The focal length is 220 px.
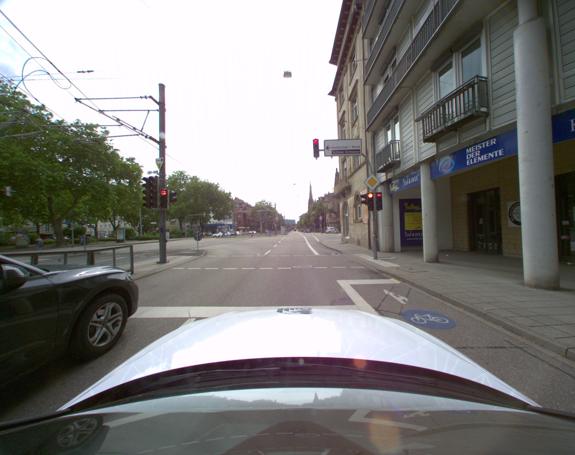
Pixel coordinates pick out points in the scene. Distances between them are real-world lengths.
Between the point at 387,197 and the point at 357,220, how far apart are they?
12.7 ft

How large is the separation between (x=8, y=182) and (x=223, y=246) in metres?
25.1

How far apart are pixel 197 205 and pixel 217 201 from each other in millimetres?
10835

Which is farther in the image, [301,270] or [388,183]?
[388,183]

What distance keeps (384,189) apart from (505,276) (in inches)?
287

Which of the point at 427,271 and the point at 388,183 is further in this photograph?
the point at 388,183

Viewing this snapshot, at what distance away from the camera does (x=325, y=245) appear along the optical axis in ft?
64.8

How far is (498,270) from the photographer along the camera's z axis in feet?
20.8

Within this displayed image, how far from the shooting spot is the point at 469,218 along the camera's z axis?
36.4 feet

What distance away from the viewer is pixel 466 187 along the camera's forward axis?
11.0 meters

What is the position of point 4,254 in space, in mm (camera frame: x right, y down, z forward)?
(-2516, 246, 1885)

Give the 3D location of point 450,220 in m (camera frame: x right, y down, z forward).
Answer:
(8.97, -0.32, 12.11)

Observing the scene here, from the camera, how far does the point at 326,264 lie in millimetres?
8968

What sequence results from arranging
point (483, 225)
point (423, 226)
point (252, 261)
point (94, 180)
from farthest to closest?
1. point (94, 180)
2. point (483, 225)
3. point (252, 261)
4. point (423, 226)

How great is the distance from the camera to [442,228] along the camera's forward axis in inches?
478

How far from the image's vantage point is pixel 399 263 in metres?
8.51

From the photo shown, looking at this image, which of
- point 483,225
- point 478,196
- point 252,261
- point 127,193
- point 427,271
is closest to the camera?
point 427,271

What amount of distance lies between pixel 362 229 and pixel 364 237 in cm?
59

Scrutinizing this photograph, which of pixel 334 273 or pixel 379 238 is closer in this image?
pixel 334 273

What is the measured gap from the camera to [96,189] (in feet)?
92.0

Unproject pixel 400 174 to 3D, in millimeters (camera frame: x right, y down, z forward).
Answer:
(5763, -2679, 11379)

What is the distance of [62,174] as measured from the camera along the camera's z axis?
2625cm

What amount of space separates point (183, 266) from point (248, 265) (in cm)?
262
